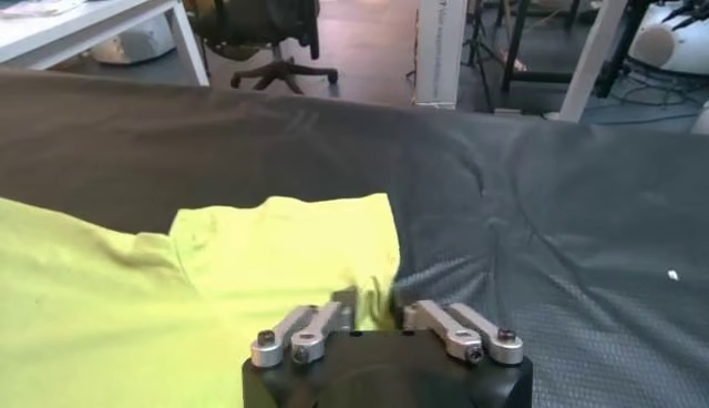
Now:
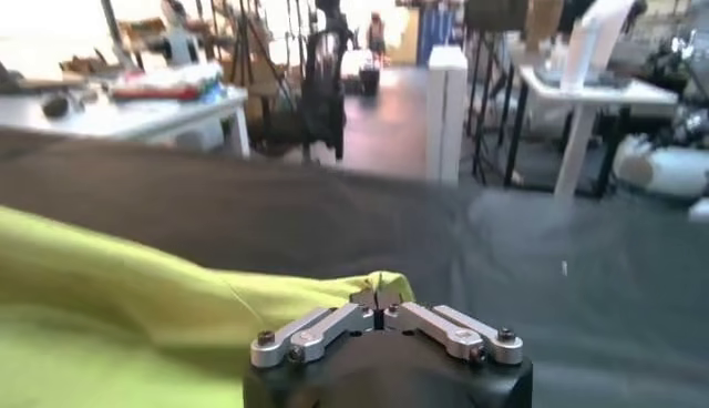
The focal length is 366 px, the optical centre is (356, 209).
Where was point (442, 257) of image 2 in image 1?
[472, 267]
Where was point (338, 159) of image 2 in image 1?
[314, 55]
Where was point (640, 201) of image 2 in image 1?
[655, 82]
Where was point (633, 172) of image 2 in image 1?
[649, 51]
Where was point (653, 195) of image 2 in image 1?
[669, 74]
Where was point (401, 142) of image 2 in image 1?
[386, 28]
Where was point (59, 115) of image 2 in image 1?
out of view
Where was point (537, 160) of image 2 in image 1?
[541, 40]
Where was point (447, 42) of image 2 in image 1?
out of view
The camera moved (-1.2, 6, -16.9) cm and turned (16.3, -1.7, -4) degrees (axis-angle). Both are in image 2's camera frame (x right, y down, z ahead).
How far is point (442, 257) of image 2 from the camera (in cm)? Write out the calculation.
Same point in image 1: (472, 267)
Lens distortion: small
Corrected for the turn = (472, 267) rotated by (-16.3, 1.7, 4) degrees = (487, 393)
Disparity in y = 393 - 257 = 136 px
Pixels from centre = 393 - 209 = 184 px
Depth = (focal length * move down - pixels from centre * move ahead) / disparity = (366 * 6 - 184 * (-16.9)) / 136 = (2196 - (-3109.6)) / 136 = 5305.6 / 136 = 39.0 cm
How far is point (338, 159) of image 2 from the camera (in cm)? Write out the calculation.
Same point in image 1: (314, 55)
Lens distortion: small
Corrected for the turn = (314, 55) rotated by (-16.3, 1.7, 4) degrees = (334, 165)
Disparity in y = 165 - 159 = 6 px, too small to triangulate
Estimated depth ~ 220.3 cm
